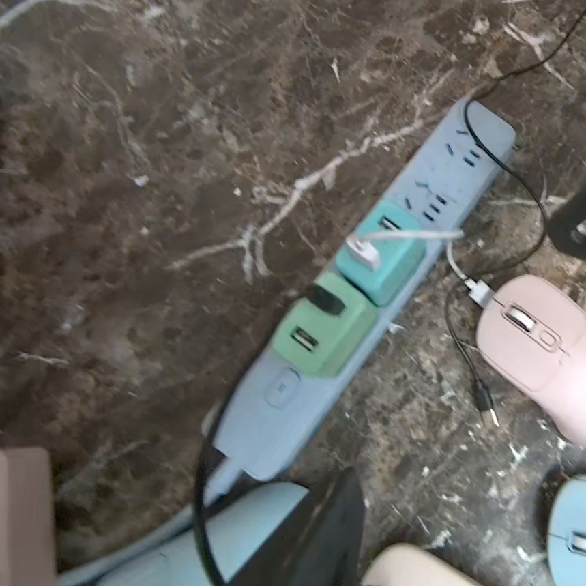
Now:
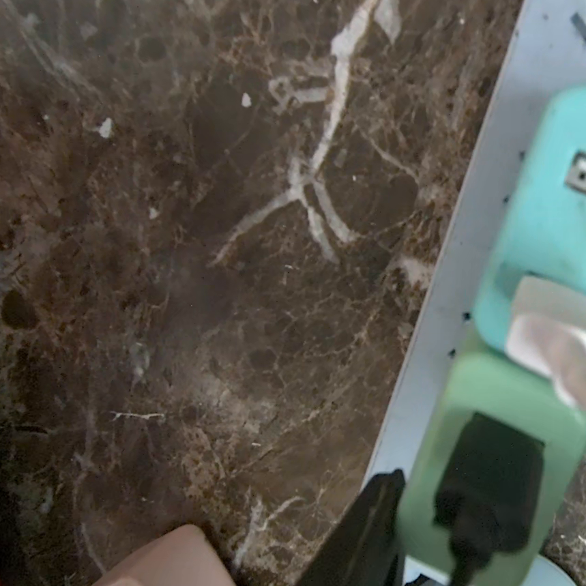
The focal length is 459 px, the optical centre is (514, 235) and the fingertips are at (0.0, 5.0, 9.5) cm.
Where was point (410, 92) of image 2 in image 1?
[327, 213]
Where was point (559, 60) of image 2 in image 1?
[396, 211]
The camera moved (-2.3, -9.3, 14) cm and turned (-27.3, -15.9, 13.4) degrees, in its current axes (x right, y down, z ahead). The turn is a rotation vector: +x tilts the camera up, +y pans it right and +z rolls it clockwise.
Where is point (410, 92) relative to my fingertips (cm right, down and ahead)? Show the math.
Same point in image 1: (327, 213)
Lens distortion: small, but non-square pixels can throw off triangulation
Estimated depth ≈ 14.2 cm
Right of the camera ≈ -3.2 cm
Down from the camera ≈ -4.2 cm
Offset = (right, down, depth) - fingertips = (-3.2, -4.2, 14.2) - (0.0, 5.0, 9.5) = (-3.2, -9.2, 4.7) cm
Between the fingers? no
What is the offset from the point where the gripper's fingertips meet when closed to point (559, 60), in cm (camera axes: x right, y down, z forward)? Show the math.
Same point in image 1: (396, 211)
Lens distortion: small, but non-square pixels can throw off triangulation
Estimated depth ≈ 10.7 cm
Right of the camera ≈ 1.1 cm
Down from the camera ≈ -3.8 cm
Offset = (right, down, depth) - fingertips = (1.1, -3.8, 10.7) - (0.0, 5.0, 9.5) = (1.1, -8.8, 1.2) cm
Between the fingers? no
